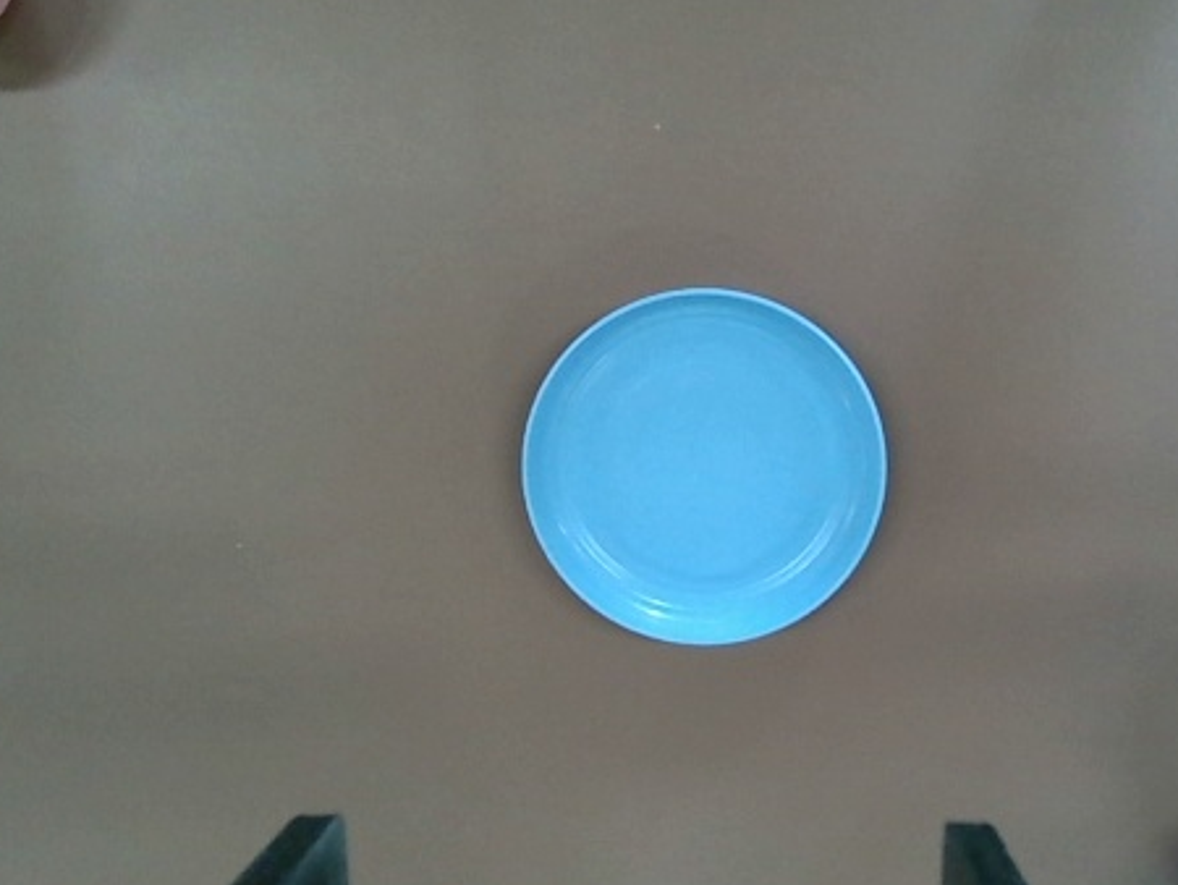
Give me the width of the blue plate at 705,467, please. Roughly is fine.
Answer: Around 20 centimeters across.
